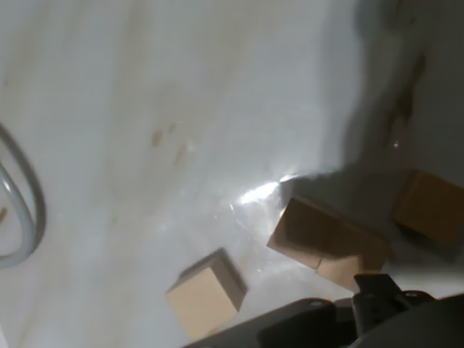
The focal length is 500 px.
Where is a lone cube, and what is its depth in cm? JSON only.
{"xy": [207, 292], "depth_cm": 26.9}
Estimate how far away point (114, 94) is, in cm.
29.5
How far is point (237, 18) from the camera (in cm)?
28.8
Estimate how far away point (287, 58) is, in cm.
28.7
